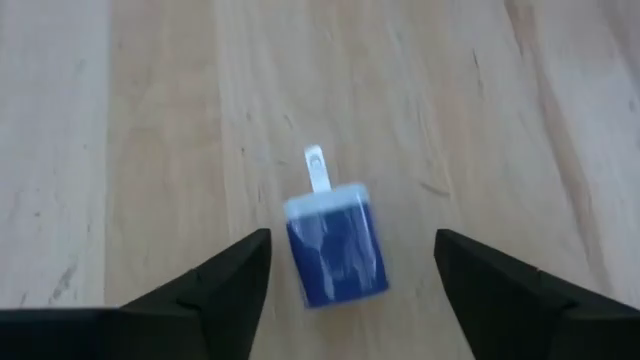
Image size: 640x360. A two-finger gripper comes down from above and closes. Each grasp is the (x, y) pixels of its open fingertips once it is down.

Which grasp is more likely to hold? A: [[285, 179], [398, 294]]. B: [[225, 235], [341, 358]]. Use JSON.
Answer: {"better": "A", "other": "slips"}

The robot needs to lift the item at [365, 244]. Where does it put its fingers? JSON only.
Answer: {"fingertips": [[263, 261], [398, 230]]}

